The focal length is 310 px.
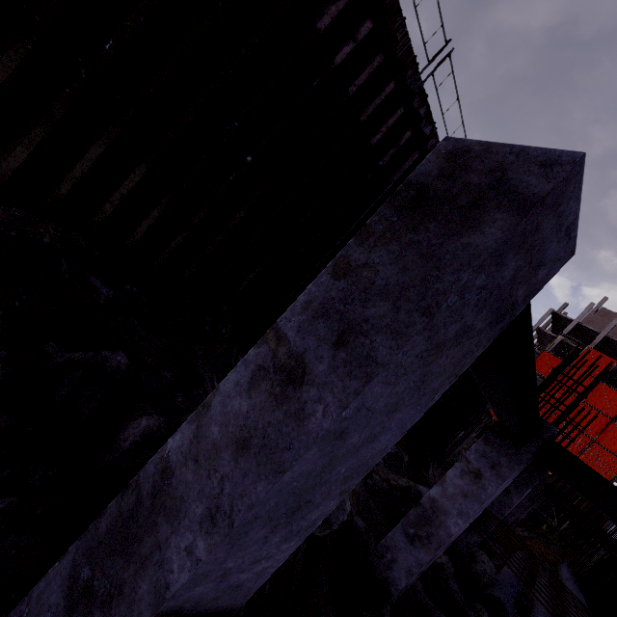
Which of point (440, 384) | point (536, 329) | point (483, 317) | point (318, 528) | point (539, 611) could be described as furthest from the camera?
point (536, 329)

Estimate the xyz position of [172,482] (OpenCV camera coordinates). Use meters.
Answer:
(-0.63, 0.81, 1.43)

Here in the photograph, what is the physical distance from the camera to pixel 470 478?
15.9 ft

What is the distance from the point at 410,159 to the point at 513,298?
20.5ft

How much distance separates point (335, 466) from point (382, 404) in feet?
1.13

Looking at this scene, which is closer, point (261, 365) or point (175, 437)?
point (261, 365)

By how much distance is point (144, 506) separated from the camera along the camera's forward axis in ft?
4.77

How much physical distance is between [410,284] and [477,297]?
0.27 m

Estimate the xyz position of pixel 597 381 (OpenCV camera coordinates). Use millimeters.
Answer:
(4544, 1146, 4855)

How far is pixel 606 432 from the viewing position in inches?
1713

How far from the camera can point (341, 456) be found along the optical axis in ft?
4.28

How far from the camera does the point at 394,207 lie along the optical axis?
1472mm

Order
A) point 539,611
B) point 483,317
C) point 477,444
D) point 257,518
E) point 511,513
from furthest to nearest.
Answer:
point 511,513
point 539,611
point 477,444
point 483,317
point 257,518

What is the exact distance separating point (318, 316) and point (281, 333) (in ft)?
0.71

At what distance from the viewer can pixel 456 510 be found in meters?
4.77

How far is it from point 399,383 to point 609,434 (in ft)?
203

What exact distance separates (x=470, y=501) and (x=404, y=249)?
5.12 metres

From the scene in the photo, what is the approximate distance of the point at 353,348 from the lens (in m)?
1.23

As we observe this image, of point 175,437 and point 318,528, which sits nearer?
point 175,437

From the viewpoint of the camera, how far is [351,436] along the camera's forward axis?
125 cm

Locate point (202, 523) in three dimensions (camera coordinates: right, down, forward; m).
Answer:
(-0.42, 0.86, 1.23)

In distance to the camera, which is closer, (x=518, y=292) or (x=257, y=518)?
(x=257, y=518)

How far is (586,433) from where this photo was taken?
44562 millimetres
